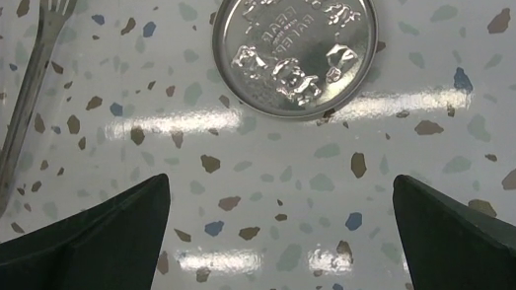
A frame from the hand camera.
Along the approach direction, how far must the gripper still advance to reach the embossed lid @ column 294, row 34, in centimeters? 19.5 centimeters
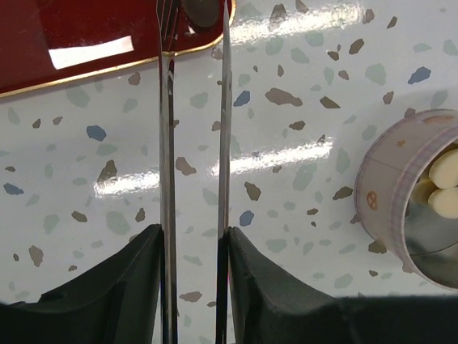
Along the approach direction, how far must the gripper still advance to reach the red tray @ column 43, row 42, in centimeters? 14.8 centimeters
